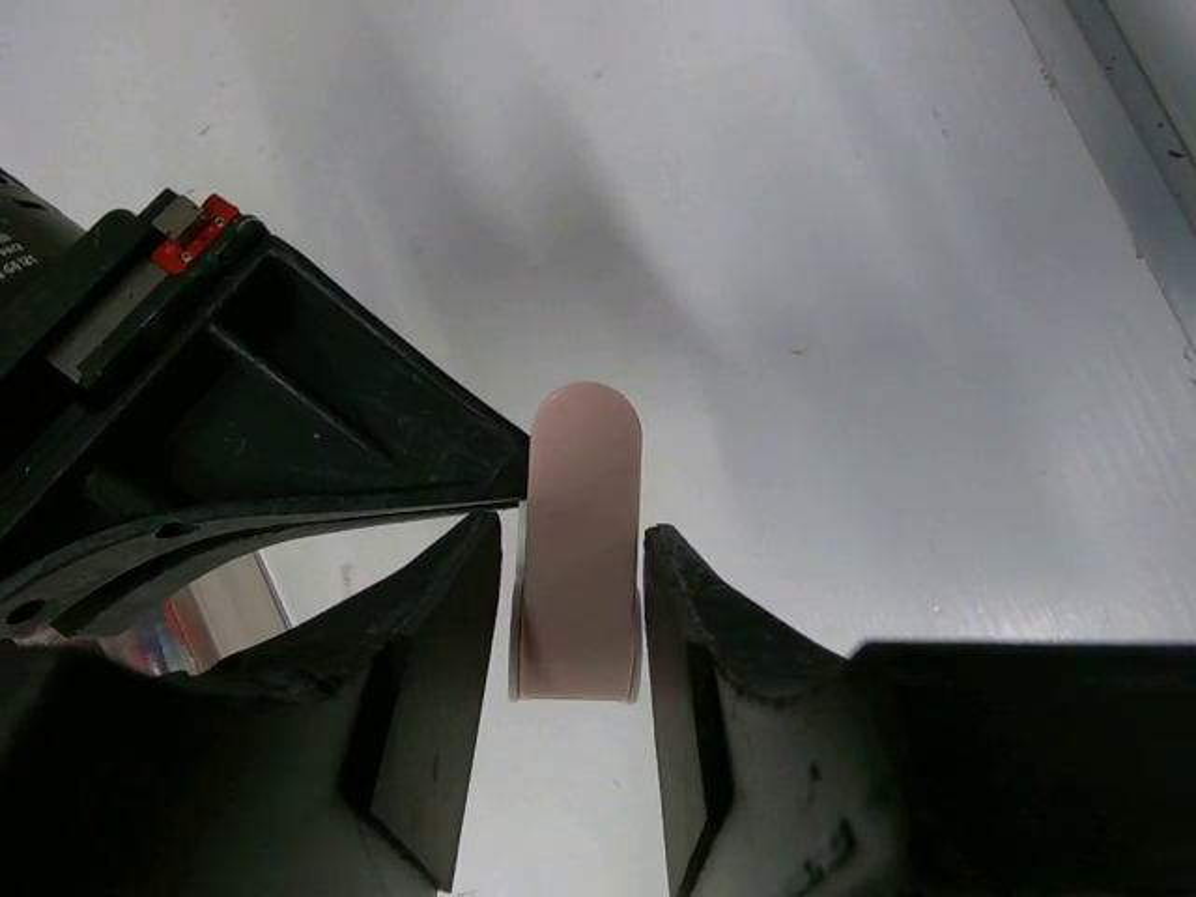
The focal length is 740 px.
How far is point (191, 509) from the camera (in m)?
0.154
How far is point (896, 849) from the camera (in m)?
0.034
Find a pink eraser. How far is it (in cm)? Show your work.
Position in the image: (574, 626)
Edge pixels: (575, 697), (578, 383)
Apparent span = sqrt((578 - 575)^2 + (697 - 383)^2) = 314 px
Real span ≈ 6.2 cm
Distance = focal length * real span / apparent span = 740 * 6.2 / 314 = 14.6 cm
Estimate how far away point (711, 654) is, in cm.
8.0
